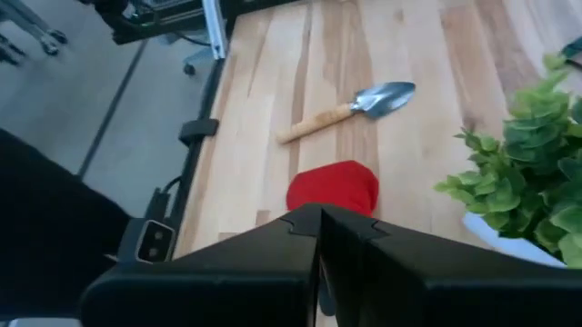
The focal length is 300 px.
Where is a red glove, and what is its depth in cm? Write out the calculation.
Position in the image: (340, 184)
Edge pixels: (291, 182), (377, 189)
Apparent size = √((377 − 291)² + (189 − 182)²) = 86 px
Actual size ≈ 8.5 cm
Distance = focal length × actual size / apparent size = 300 × 8.5 / 86 = 29.7 cm
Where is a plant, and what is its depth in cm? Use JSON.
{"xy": [522, 190], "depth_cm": 15.7}
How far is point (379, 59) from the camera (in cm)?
38.6
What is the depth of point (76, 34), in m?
2.785
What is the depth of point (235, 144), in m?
0.391
